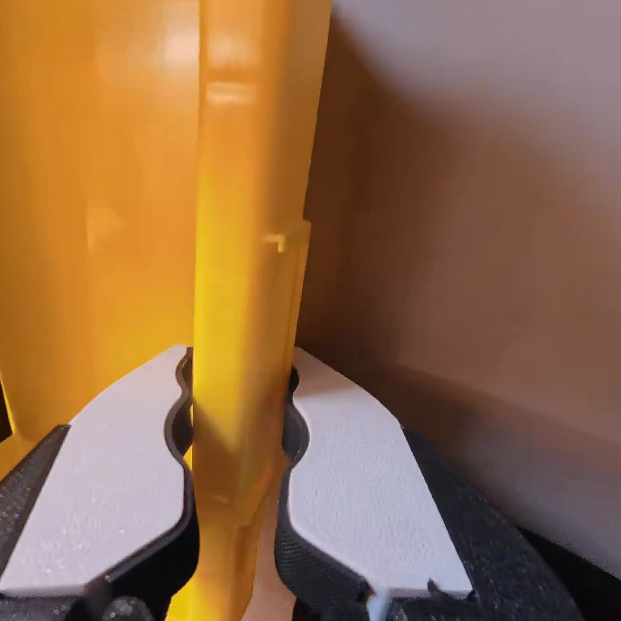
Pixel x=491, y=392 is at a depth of 133 mm.
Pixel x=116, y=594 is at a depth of 53 mm.
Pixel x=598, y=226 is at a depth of 117 mm.
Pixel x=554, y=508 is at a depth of 137 mm.
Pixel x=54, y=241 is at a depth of 157 mm.
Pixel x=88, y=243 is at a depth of 153 mm.
